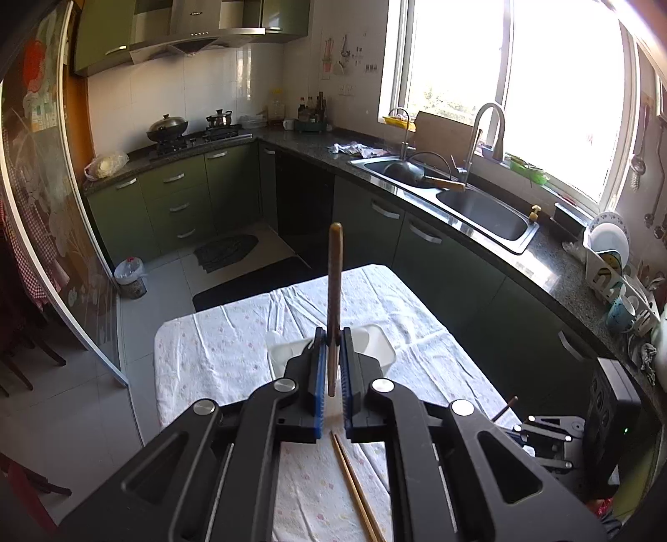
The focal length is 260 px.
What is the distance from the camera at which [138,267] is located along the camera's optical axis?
1.367 meters

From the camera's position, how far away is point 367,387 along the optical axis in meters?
0.081

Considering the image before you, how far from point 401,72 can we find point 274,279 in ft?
5.177

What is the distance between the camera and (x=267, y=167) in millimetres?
1600

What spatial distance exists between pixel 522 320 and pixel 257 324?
2.327 ft

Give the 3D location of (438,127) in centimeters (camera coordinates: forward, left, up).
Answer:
(108.2, -54.8, 74.6)

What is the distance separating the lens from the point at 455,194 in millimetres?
953

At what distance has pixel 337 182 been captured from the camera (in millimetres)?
1070

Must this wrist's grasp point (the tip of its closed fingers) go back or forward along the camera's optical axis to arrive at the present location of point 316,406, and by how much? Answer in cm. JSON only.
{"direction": "back", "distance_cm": 5.6}

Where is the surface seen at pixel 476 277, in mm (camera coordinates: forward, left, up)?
(685, -437, -14)

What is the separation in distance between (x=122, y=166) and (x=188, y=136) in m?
0.610

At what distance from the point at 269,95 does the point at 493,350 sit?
8.001 feet

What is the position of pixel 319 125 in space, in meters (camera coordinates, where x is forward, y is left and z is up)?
(1.640, 0.089, 1.067)

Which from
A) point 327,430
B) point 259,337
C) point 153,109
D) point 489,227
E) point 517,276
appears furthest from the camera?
point 153,109

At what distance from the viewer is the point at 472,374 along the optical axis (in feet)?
1.383

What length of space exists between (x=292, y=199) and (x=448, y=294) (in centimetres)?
106.2

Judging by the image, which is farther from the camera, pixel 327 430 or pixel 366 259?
pixel 366 259

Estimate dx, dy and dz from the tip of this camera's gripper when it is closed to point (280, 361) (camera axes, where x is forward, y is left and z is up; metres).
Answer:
(0.154, 0.059, -0.069)

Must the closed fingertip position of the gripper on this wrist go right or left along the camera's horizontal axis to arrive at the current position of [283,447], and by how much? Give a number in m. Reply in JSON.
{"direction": "left", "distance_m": 0.072}

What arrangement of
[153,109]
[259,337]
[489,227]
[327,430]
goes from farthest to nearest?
[153,109]
[489,227]
[259,337]
[327,430]

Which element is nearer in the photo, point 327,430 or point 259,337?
point 327,430

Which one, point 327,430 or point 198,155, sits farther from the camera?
point 198,155

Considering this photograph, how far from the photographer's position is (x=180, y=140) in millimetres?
1411

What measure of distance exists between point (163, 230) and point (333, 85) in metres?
1.599

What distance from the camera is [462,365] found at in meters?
0.438

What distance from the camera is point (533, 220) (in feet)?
2.591

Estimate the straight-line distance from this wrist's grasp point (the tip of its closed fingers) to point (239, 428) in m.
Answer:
0.076
